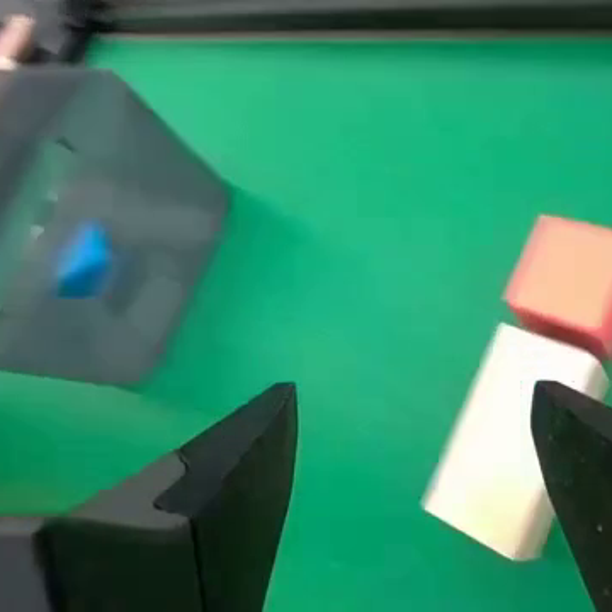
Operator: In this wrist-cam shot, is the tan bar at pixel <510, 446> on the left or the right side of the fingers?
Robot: right
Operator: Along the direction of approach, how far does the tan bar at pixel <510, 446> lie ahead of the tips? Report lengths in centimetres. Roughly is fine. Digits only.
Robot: 4
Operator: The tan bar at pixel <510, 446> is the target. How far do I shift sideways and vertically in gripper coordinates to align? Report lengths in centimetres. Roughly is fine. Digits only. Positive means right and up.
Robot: 3, -4
